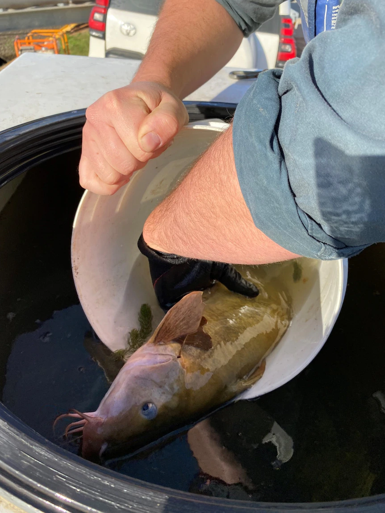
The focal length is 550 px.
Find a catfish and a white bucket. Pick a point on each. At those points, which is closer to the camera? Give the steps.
Catfish: at (184, 371), depth ≈ 51.4 cm
White bucket: at (131, 278), depth ≈ 63.1 cm
Compare the depths: 51.4 < 63.1
Closer to the camera: catfish
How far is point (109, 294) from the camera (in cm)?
59.3
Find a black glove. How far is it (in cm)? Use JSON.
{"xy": [190, 275], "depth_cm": 60.2}
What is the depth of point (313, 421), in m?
0.563
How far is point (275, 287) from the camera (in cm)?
66.1
